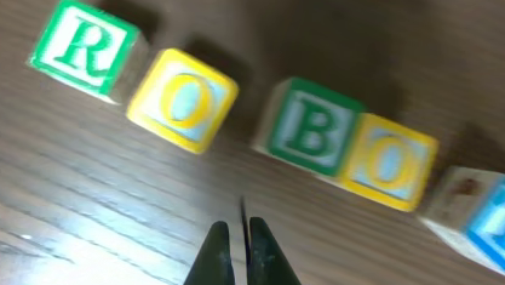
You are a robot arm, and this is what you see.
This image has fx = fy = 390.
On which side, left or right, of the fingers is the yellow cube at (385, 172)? Pretty sure it's right.
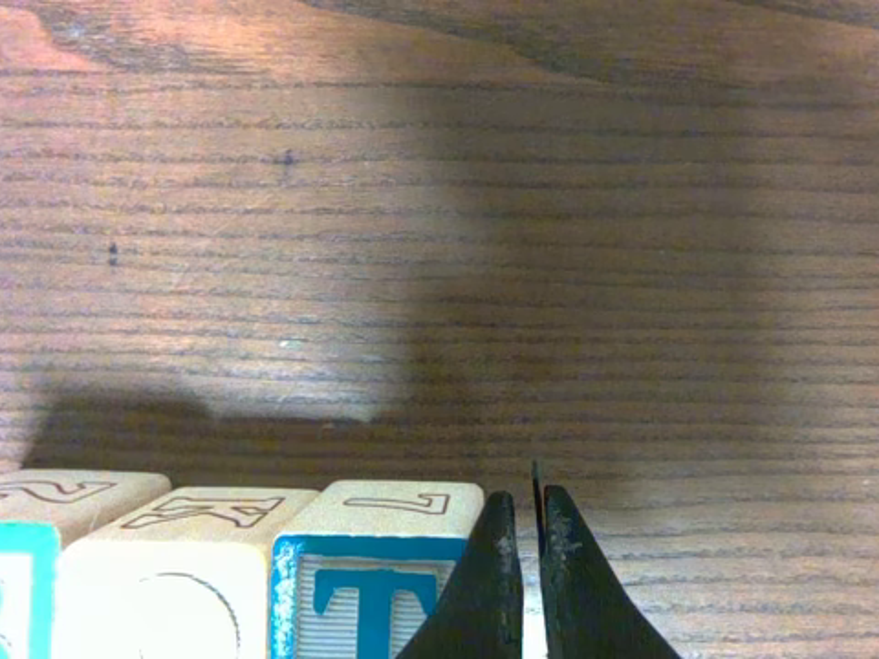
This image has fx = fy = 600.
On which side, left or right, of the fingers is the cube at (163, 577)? Pretty sure it's left.
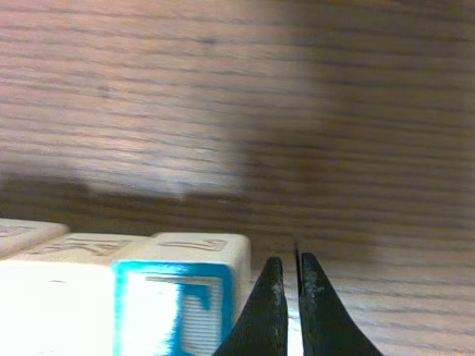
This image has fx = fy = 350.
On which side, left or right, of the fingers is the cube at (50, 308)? Pretty sure it's left.
